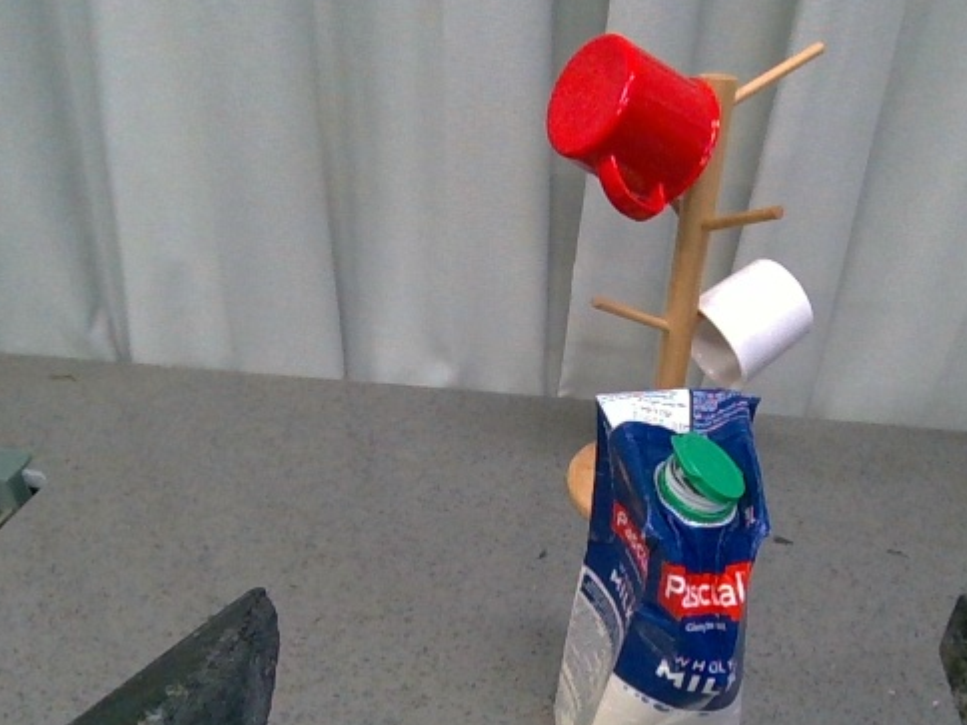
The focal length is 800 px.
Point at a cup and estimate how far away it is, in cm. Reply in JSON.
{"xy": [756, 312], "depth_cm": 52.2}
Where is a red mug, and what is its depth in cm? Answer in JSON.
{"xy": [636, 120], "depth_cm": 40.7}
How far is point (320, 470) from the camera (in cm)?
61.1
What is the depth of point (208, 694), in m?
0.08
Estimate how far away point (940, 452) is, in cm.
69.0
